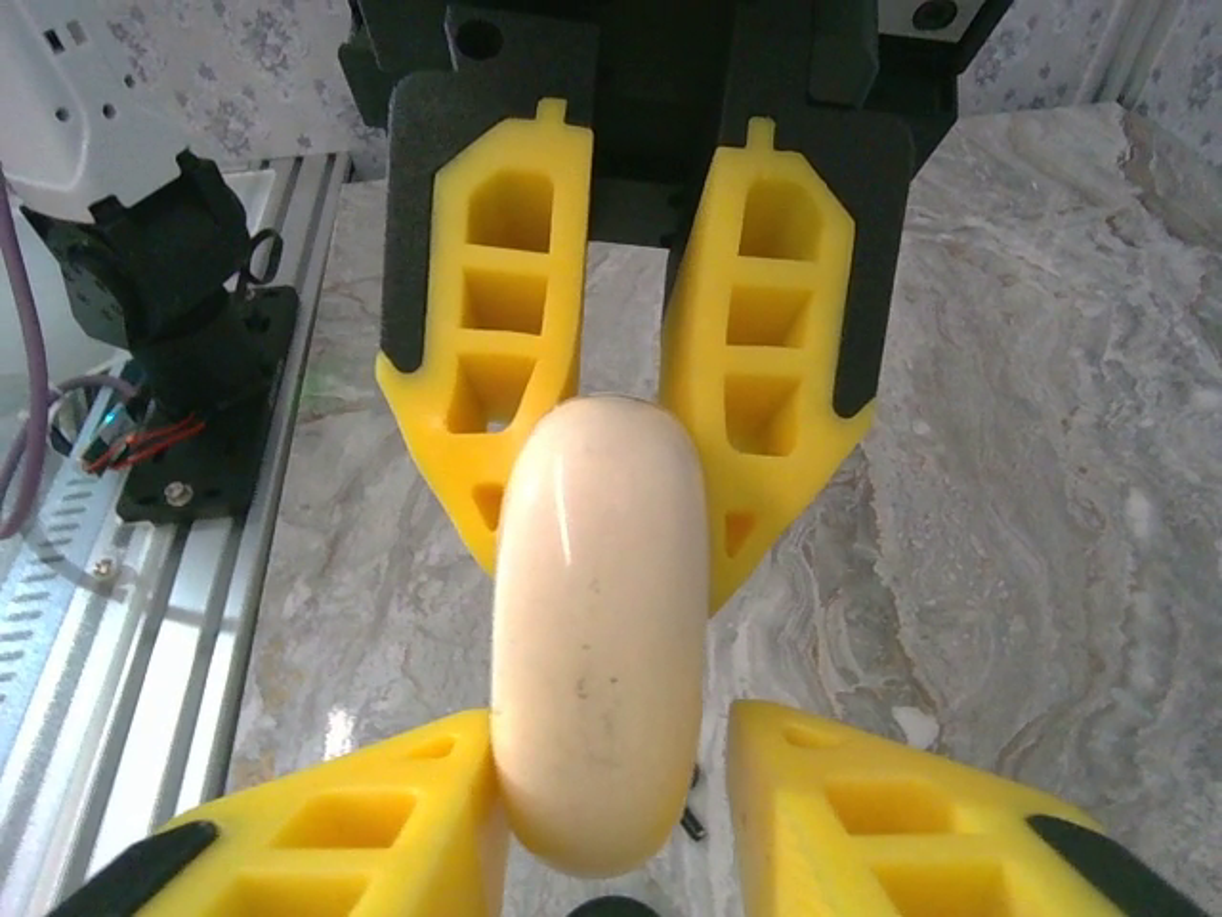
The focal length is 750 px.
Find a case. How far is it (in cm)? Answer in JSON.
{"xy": [596, 631], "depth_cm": 7.3}
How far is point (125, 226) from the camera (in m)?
0.340
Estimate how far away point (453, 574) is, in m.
0.376
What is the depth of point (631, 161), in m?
0.132
